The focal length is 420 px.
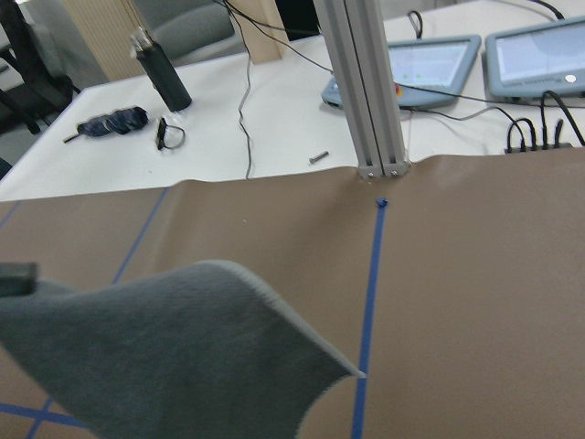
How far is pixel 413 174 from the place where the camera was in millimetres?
590

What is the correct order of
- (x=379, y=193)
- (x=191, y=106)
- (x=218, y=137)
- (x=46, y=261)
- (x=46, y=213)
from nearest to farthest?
1. (x=379, y=193)
2. (x=46, y=261)
3. (x=46, y=213)
4. (x=218, y=137)
5. (x=191, y=106)

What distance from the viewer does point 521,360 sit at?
394 millimetres

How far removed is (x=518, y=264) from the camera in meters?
0.457

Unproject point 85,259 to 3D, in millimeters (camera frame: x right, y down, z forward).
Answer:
(-352, 70, 715)

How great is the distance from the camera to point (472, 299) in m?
0.449

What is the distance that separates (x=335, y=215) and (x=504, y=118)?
15.43 inches

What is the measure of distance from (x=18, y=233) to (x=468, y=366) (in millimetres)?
847

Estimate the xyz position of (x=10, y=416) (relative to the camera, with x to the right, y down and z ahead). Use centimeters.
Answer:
(-36.8, 25.8, 54.5)

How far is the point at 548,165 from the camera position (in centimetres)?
52.9

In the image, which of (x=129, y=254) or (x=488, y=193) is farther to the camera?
(x=129, y=254)

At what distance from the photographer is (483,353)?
410 mm

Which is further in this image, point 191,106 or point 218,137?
point 191,106

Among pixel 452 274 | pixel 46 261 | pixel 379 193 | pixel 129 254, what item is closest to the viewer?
pixel 452 274

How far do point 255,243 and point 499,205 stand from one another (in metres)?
0.324

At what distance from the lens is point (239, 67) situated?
1254mm

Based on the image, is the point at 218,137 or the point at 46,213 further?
the point at 218,137

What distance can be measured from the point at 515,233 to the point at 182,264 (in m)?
0.446

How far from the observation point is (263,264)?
57.6 centimetres

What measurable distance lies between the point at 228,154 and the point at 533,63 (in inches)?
25.17

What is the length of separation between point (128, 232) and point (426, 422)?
0.552 meters

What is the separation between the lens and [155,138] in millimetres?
1132

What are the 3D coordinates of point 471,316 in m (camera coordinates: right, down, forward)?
(0.183, 0.102, 0.436)
